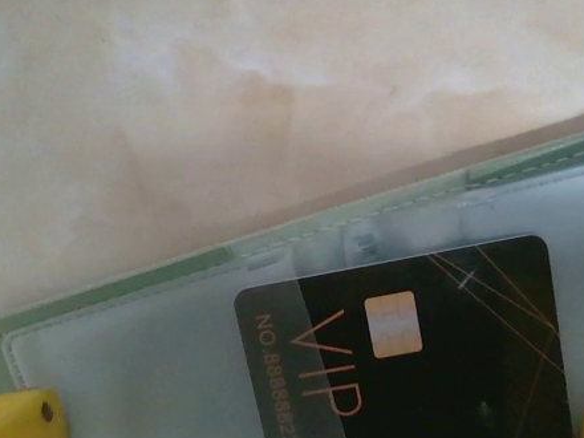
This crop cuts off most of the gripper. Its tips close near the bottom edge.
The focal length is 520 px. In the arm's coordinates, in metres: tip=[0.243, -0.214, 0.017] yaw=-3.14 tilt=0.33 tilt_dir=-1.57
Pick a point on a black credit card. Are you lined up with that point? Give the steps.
Black credit card: pixel (446, 397)
Where the gripper would land: (322, 419)
Gap right in the image ≈ 0.021 m
Gap up in the image ≈ 0.005 m
Image right, in the arm's axes = (cos(yaw), sin(yaw)) = (cos(-3.14), sin(-3.14)) = (-1.000, -0.002)
Image up, in the arm's axes = (-sin(yaw), cos(yaw)) = (0.002, -1.000)
Move = gap right × image right + gap up × image up = 0.021 × (-1.000, -0.002) + 0.005 × (0.002, -1.000) = (-0.021, -0.005) m
New position = tip + move = (0.243, -0.214) + (-0.021, -0.005) = (0.222, -0.219) m
Distance to move = √((-0.021)² + (-0.005)²) = 0.022 m
Lined up (within 0.02 m)? 0.022 ≥ 0.02, so no
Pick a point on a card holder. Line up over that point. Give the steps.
Card holder: pixel (154, 284)
Where the gripper would land: (322, 419)
Gap right in the image ≈ -0.031 m
Gap up in the image ≈ 0.024 m
Image right, in the arm's axes = (cos(yaw), sin(yaw)) = (cos(-3.14), sin(-3.14)) = (-1.000, -0.002)
Image up, in the arm's axes = (-sin(yaw), cos(yaw)) = (0.002, -1.000)
Move = gap right × image right + gap up × image up = -0.031 × (-1.000, -0.002) + 0.024 × (0.002, -1.000) = (0.031, -0.024) m
New position = tip + move = (0.243, -0.214) + (0.031, -0.024) = (0.274, -0.238) m
Distance to move = √(0.031² + (-0.024)²) = 0.039 m
Lined up before moving (within 0.02 m)? 0.039 ≥ 0.02, so no
